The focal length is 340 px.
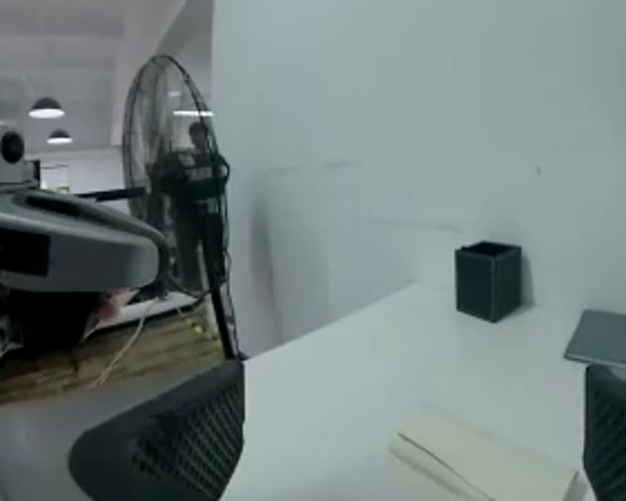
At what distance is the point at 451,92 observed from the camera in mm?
593

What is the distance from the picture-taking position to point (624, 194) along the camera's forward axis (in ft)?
1.221

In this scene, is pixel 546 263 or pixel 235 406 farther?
pixel 546 263

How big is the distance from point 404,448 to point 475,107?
579 mm

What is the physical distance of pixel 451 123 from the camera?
0.610m

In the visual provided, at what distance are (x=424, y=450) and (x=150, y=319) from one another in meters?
2.982

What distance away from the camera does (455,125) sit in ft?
1.978

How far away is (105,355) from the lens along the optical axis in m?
2.300

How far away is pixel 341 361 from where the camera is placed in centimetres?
49.9

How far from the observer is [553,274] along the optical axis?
19.60 inches

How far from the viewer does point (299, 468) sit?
32.4 centimetres

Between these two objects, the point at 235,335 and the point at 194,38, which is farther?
the point at 194,38

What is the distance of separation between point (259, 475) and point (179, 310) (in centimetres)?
287.4

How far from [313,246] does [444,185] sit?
21.49 inches

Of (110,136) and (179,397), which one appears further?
(110,136)

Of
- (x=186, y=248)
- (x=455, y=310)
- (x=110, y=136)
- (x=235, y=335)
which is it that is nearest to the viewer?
(x=455, y=310)

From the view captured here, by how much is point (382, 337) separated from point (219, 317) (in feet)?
2.977

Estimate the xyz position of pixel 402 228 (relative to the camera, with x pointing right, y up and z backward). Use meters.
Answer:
(0.207, 0.050, -0.775)

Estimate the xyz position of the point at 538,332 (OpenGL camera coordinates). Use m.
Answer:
(0.345, -0.143, -0.455)

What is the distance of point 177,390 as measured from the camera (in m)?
0.077

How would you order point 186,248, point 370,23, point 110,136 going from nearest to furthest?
point 370,23
point 186,248
point 110,136

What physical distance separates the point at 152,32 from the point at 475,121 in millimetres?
3245

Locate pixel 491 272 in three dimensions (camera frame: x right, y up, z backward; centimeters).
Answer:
(28.6, -4.3, -50.1)
